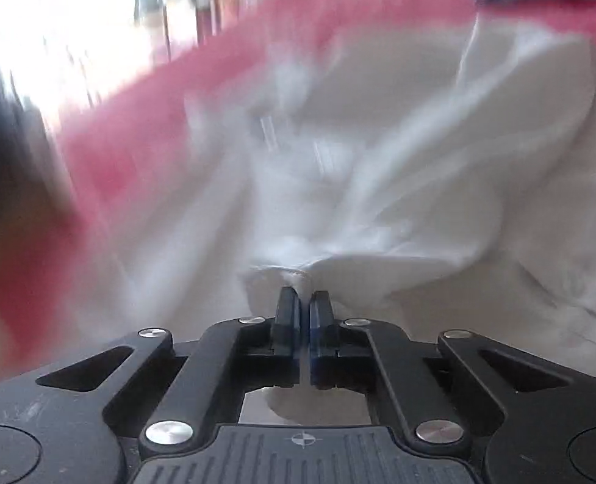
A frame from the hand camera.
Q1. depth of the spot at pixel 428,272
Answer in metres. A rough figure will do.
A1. 0.18 m

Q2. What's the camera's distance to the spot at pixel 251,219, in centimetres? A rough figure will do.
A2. 26 cm

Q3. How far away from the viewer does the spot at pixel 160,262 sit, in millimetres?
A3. 261 mm

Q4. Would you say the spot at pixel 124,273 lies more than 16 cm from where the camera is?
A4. Yes

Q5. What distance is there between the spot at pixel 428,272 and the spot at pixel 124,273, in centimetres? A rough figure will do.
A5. 18 cm

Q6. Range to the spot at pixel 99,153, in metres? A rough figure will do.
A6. 0.40 m

